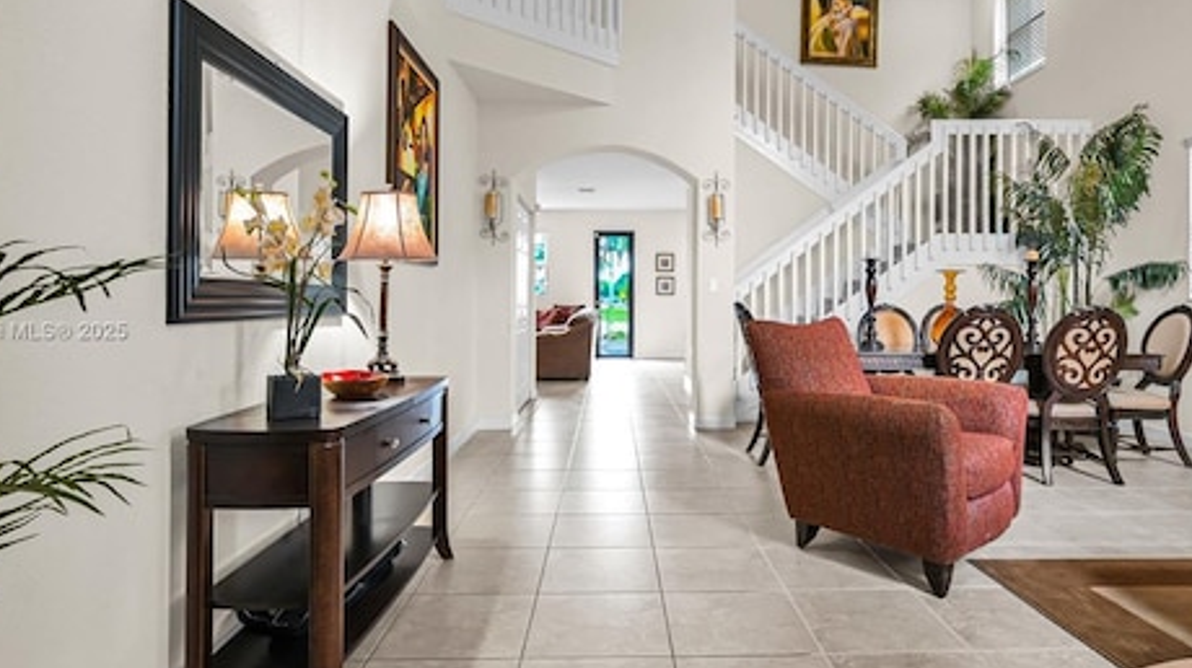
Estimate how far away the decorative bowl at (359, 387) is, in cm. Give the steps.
Edges: (322, 383), (389, 383)
Physical size ≈ 20.9 cm
Size in the image = 389 - 322 = 67 px
Focal length ≈ 730 px
Distance = focal length · physical size / size in the image = 730 · 20.9 / 67 = 227.7 cm
